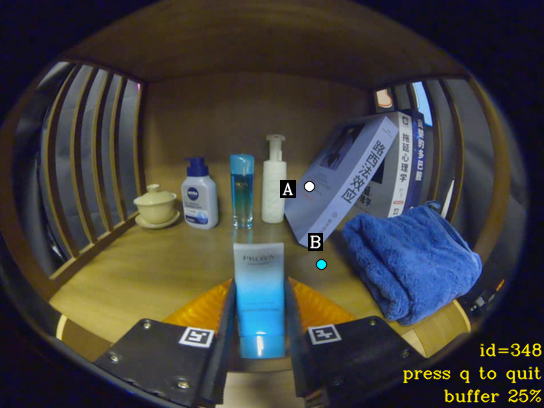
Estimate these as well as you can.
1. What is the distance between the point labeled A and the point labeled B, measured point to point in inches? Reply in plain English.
Measured point to point, the point labeled A and the point labeled B are 6.4 in apart.
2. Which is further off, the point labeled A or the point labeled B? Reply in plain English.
Between the point labeled A and the point labeled B, the one lying at greater depth is the point labeled A.
